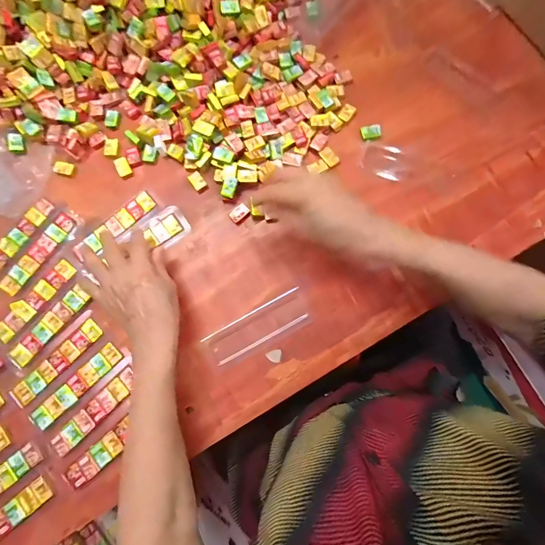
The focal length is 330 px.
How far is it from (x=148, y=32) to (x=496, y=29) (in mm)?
492

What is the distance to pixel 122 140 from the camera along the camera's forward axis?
45.8 cm

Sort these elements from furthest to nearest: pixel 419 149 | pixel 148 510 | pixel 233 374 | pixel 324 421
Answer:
pixel 419 149
pixel 233 374
pixel 324 421
pixel 148 510

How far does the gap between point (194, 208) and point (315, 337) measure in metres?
0.229

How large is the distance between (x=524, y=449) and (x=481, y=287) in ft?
0.454

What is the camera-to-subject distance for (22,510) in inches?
14.29

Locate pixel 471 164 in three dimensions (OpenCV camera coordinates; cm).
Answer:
(26.4, -14.3, 43.6)

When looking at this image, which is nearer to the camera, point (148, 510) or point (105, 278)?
point (148, 510)

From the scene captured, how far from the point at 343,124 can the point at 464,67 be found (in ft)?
0.646

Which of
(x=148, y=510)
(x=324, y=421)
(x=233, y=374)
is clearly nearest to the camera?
(x=148, y=510)

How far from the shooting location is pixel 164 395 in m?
0.327

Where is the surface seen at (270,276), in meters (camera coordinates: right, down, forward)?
(-0.002, 0.006, 0.417)

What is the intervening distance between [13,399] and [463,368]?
3.631 ft

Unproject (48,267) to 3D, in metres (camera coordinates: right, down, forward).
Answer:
(-0.286, -0.007, 0.420)

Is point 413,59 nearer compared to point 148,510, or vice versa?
point 148,510

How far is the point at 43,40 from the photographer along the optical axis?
1.455 ft

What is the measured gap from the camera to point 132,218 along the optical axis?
0.429 metres

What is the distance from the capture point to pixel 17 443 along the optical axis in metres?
0.378

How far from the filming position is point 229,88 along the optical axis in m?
0.454

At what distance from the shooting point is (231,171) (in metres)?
0.427

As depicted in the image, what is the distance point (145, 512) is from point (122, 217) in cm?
32.7

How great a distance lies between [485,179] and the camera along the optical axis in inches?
17.03

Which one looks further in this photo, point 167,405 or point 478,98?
point 478,98
